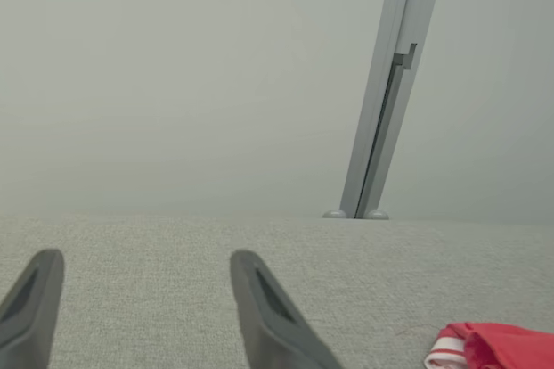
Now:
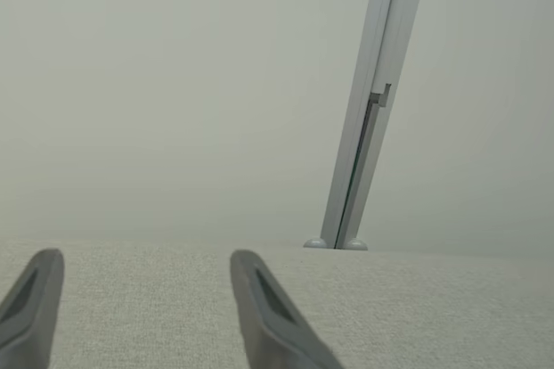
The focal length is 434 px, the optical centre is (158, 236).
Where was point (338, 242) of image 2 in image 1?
[359, 213]
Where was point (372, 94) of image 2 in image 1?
[396, 55]
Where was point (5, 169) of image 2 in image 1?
[13, 145]
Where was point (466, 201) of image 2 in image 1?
[494, 167]
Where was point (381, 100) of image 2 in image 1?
[406, 61]
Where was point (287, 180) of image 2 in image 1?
[305, 149]
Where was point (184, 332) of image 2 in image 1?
[206, 308]
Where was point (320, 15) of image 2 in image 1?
out of view
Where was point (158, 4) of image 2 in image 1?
out of view
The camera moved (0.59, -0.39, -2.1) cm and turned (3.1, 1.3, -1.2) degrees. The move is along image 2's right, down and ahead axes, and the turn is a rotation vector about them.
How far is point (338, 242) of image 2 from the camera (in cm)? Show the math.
Match in image 1: (359, 213)
Lens distortion: small
With the camera's turn undone = (359, 213) rotated by (-3.1, -1.3, 1.2) degrees = (347, 241)
Parallax in x = 347 - 338 = 9 px, too small to triangulate
Estimated depth ≈ 78.1 cm
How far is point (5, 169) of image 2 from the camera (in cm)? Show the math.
Match in image 1: (13, 145)
Lens distortion: small
With the camera's turn undone = (13, 145) rotated by (-3.1, -1.3, 1.2) degrees = (5, 166)
Parallax in y = 166 - 169 = -3 px, too small to triangulate
Estimated depth ≈ 74.1 cm
